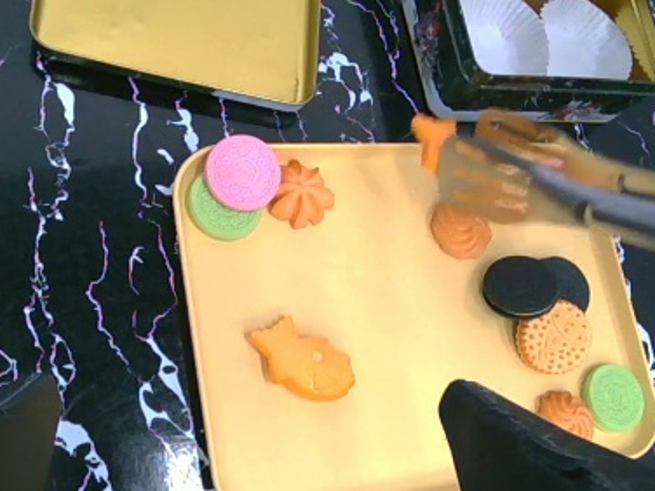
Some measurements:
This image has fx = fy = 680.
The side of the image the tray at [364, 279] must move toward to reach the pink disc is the left.
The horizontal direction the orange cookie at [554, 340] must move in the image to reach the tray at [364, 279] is left.
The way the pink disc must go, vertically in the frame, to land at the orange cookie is down.
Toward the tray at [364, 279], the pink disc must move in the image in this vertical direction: down.
